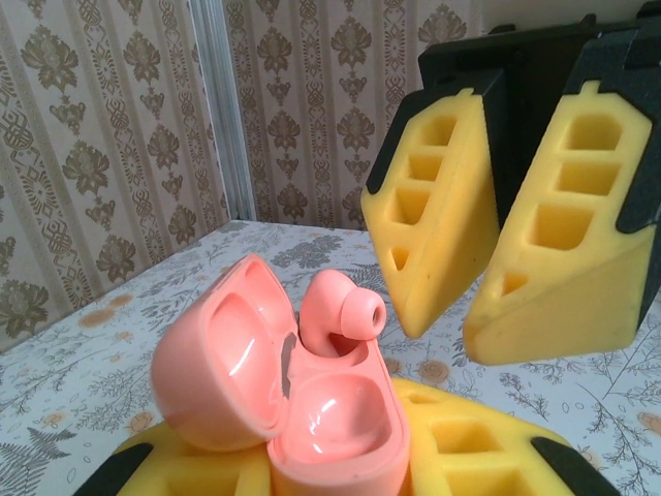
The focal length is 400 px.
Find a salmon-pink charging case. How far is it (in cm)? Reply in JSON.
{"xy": [270, 386], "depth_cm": 7.0}
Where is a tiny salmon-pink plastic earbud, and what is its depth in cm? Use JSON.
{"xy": [338, 309], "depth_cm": 9.3}
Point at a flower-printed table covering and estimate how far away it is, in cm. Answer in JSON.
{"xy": [74, 392], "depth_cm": 37.2}
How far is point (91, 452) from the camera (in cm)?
31.0
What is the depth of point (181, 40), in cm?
67.2
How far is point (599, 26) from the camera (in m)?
0.101
